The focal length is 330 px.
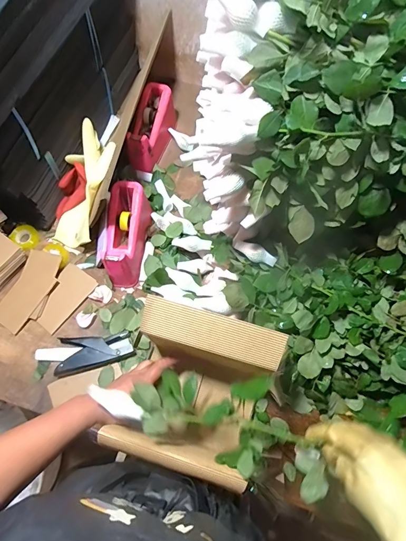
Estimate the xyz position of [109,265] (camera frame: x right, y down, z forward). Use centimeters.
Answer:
(-19.0, -1.0, 67.3)

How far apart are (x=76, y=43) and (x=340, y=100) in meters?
0.531

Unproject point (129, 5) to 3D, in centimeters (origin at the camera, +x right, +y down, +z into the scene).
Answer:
(-17.5, -63.5, 79.3)

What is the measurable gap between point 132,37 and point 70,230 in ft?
1.718

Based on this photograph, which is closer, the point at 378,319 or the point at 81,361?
the point at 378,319

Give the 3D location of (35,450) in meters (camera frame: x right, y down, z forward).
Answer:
(-0.218, 0.233, 0.429)

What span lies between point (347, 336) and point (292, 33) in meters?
0.473

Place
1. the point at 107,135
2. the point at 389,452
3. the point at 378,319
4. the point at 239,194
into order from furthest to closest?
the point at 107,135 → the point at 378,319 → the point at 239,194 → the point at 389,452

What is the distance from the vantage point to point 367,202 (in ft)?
1.699

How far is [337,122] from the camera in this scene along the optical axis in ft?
1.460

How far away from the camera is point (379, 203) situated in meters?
0.513

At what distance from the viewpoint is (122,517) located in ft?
0.901

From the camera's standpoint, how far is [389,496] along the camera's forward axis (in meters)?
0.333

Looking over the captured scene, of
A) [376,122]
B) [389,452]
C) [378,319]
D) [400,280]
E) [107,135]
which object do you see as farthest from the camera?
[107,135]

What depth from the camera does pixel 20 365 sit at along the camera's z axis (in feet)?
2.159

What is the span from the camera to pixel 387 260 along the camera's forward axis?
24.00 inches

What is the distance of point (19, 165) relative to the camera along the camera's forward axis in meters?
0.615

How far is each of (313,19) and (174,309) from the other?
41.1 centimetres

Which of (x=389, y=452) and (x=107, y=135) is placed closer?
(x=389, y=452)

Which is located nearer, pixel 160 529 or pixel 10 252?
pixel 160 529

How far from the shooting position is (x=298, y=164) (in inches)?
17.88

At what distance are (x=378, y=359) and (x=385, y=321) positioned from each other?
0.065m

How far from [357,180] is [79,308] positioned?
572 mm
